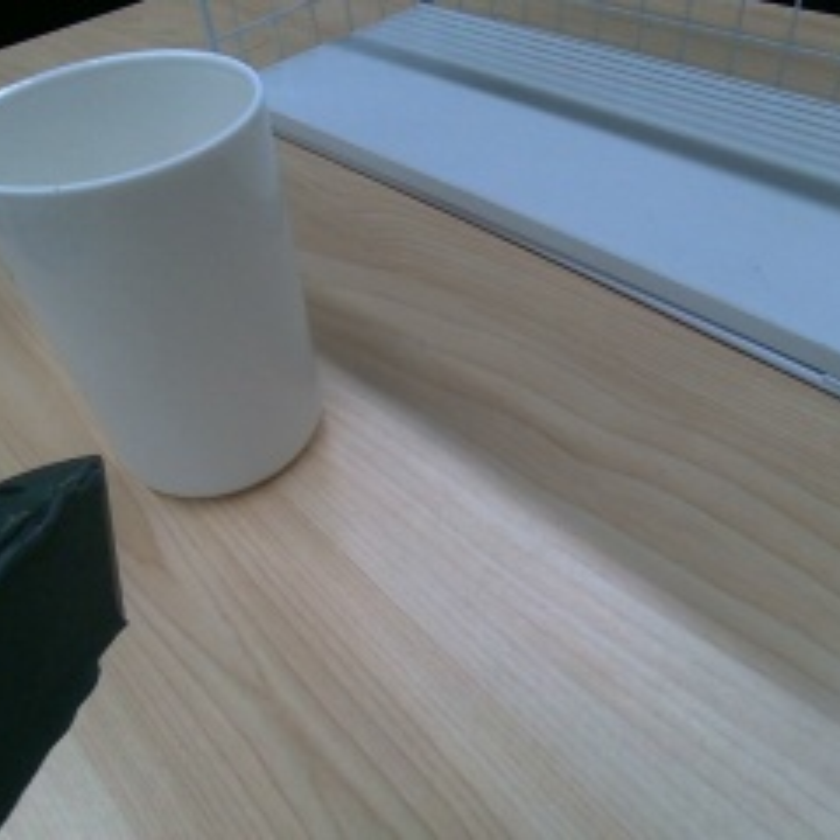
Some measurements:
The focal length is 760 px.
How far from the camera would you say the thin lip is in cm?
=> 19.0 centimetres
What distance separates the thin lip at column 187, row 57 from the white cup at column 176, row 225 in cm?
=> 6.3 centimetres
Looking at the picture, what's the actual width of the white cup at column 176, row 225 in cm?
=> 6.2 centimetres
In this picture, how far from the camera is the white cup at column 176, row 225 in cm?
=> 15.6 centimetres
